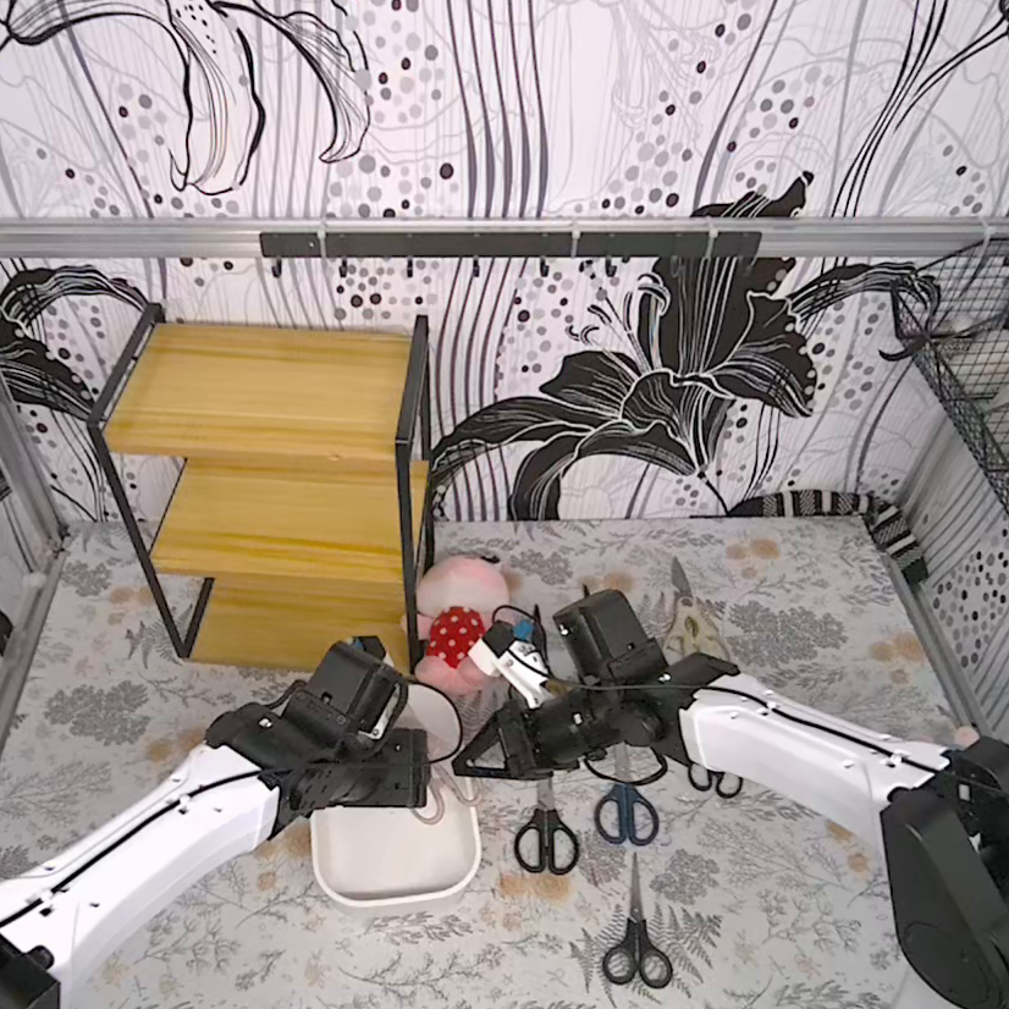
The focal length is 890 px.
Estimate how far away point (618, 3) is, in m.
0.793
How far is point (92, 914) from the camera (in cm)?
46.4
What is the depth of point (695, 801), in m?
0.967
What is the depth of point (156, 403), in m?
0.907
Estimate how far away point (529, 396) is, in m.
1.125
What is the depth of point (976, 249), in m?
0.936
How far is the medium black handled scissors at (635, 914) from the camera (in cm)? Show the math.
Edges: (635, 852), (635, 976)
Real size ≈ 12.1 cm
Size in the image = 976 - 852 = 124 px
Distance = focal length × real size / size in the image = 890 × 12.1 / 124 = 86.8 cm
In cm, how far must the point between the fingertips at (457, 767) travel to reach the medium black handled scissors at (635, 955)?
25.0
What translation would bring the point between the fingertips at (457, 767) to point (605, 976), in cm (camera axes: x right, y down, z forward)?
14.1, 19.9, -0.1
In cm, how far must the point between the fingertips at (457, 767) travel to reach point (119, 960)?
38.1
